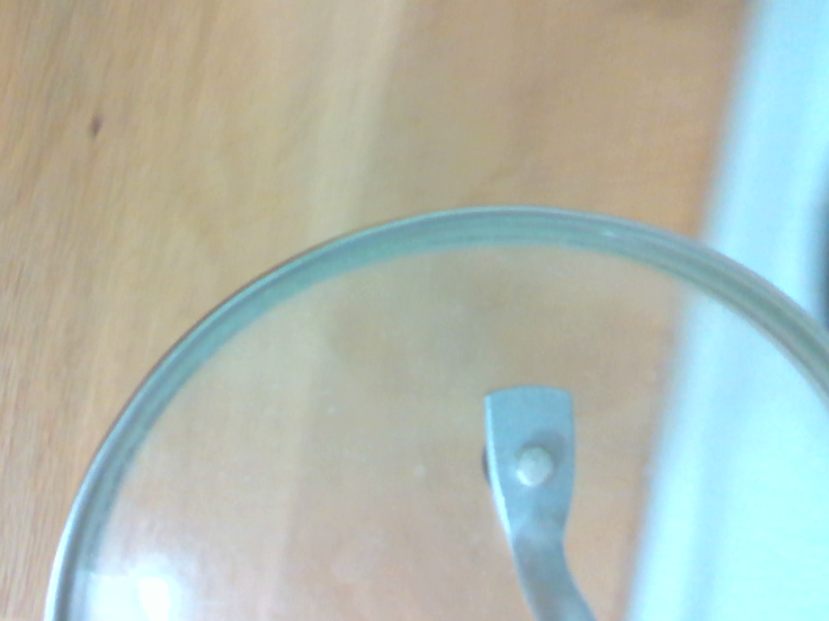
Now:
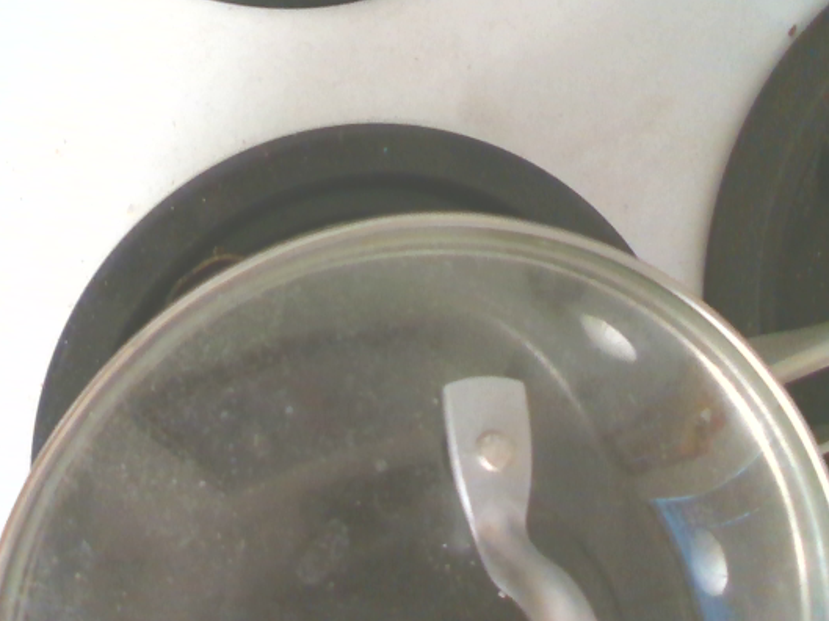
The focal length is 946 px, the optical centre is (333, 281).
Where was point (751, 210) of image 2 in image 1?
out of view
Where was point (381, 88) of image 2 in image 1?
out of view
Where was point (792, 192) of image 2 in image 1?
out of view
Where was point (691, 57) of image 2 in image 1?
out of view
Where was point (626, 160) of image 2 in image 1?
out of view
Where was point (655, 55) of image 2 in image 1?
out of view
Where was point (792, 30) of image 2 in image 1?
out of view
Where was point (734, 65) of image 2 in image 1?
out of view
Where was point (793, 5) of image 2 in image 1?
out of view
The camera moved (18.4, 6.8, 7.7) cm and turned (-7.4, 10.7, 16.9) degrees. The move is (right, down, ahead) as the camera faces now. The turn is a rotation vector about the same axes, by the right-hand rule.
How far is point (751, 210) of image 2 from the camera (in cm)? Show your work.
Same point in image 1: out of view, so can't triangulate
Estimated depth ~ 26.9 cm
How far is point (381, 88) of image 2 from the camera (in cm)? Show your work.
Same point in image 1: out of view, so can't triangulate
Estimated depth ~ 25.6 cm
